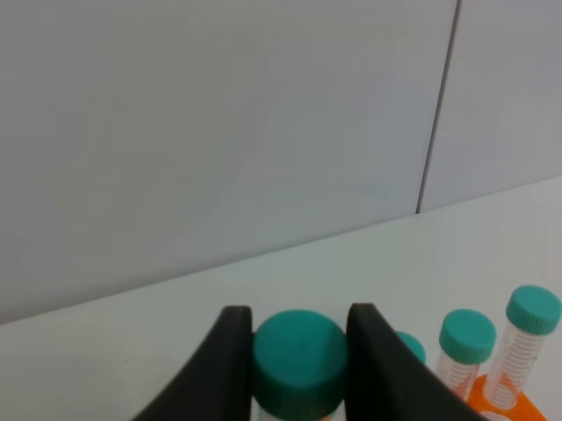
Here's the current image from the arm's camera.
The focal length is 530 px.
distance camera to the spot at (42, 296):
14 in
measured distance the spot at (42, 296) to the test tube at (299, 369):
12 in
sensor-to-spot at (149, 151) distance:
13 in
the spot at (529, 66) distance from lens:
17 in
